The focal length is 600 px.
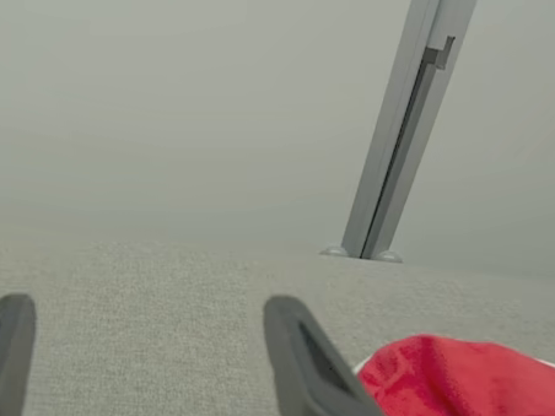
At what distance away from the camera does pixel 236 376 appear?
298 millimetres

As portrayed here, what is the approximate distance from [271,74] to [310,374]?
64.9 cm

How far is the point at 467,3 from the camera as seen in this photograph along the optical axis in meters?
0.71

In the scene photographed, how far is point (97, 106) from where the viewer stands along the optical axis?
2.277 ft

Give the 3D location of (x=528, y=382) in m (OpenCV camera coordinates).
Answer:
(0.094, 0.067, 0.242)

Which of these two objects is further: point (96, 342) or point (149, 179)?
point (149, 179)

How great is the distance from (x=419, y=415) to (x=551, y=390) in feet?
0.16

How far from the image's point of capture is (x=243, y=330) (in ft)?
1.11

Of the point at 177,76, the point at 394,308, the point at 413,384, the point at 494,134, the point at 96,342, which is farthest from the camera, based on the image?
the point at 494,134

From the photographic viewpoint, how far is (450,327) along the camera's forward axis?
1.283 ft

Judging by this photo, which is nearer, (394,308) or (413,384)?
(413,384)

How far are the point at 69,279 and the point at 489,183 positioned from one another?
591 mm

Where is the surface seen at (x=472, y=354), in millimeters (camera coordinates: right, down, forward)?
(77, 59, 253)

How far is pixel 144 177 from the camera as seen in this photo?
73.5 centimetres

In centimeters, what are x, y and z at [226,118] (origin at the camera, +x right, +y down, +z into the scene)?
(-6.1, -10.6, 72.1)

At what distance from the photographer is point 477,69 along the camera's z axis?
29.31 inches

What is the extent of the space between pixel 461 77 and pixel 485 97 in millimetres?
39

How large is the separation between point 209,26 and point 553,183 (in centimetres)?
46.5

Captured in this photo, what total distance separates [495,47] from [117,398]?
624 mm

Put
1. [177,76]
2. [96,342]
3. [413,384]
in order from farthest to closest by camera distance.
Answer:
1. [177,76]
2. [96,342]
3. [413,384]

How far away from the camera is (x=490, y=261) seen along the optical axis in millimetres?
846

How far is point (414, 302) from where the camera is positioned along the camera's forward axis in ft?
1.38

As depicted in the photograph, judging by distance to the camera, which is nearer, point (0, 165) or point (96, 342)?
point (96, 342)
